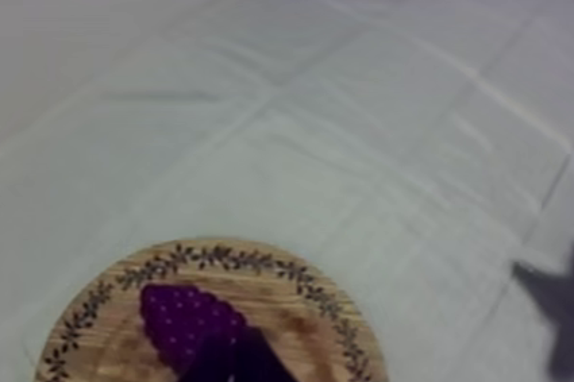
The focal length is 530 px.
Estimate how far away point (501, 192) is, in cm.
55.7
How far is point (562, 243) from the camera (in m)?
0.520
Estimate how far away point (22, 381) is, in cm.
46.8
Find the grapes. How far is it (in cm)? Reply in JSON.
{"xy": [187, 321], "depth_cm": 44.2}
